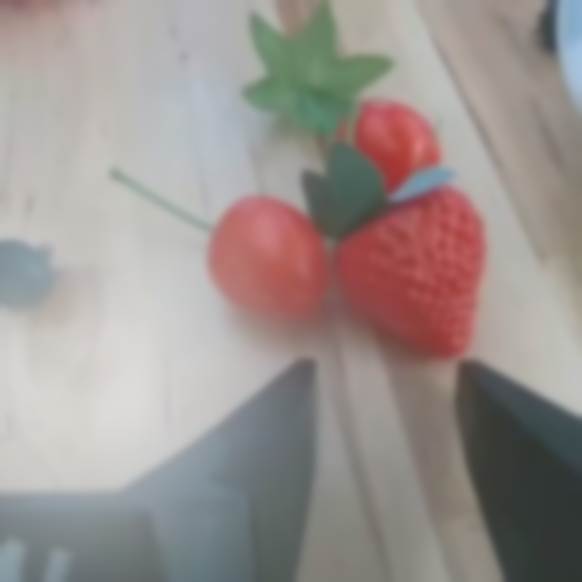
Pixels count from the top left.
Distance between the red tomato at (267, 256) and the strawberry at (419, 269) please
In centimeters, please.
around 3.0cm
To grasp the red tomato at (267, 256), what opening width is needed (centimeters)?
around 2.5cm
